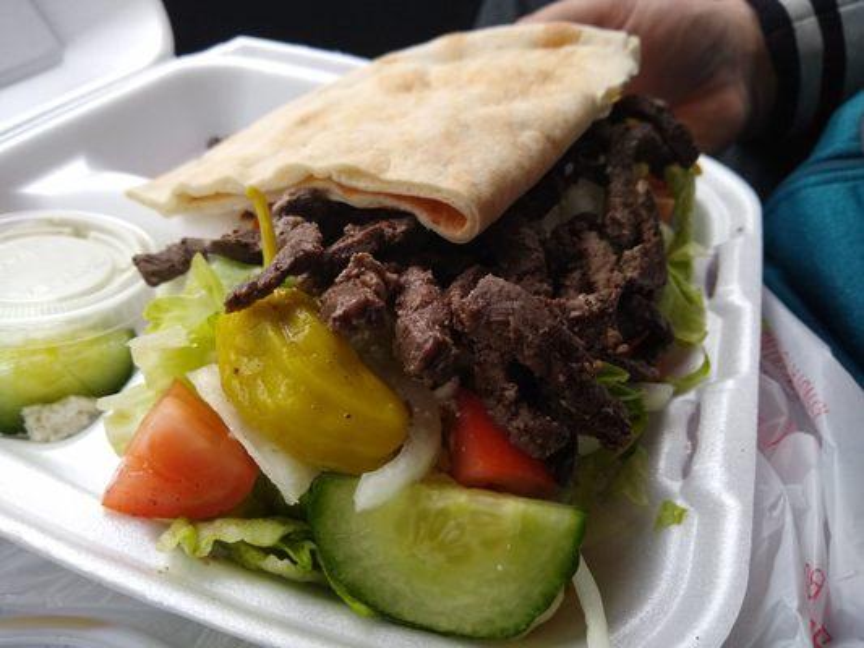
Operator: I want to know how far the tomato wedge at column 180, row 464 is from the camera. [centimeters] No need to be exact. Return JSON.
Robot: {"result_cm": 27}
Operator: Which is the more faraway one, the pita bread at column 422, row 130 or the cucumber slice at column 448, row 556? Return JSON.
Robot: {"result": "pita bread"}
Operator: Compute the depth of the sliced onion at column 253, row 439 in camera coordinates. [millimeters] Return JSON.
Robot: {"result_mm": 266}
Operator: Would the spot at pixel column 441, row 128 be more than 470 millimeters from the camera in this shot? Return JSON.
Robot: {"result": false}
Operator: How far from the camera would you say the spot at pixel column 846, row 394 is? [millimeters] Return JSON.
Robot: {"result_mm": 343}
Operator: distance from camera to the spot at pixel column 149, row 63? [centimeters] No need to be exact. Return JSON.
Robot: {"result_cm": 47}
